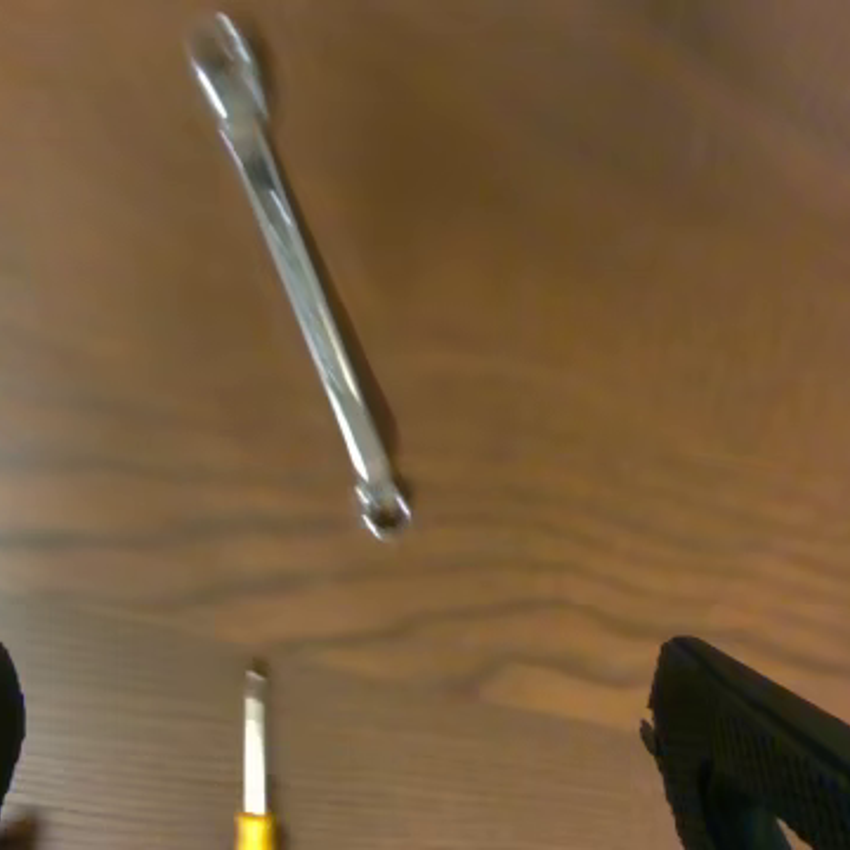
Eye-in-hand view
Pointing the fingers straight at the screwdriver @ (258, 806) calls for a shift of 2.3 cm to the left and 16.4 cm down.
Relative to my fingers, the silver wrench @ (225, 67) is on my left.
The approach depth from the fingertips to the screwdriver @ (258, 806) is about 11.6 cm.
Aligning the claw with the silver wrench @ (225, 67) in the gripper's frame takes 3.0 cm to the left and 7.3 cm up.
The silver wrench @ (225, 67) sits 23.2 cm from the camera.
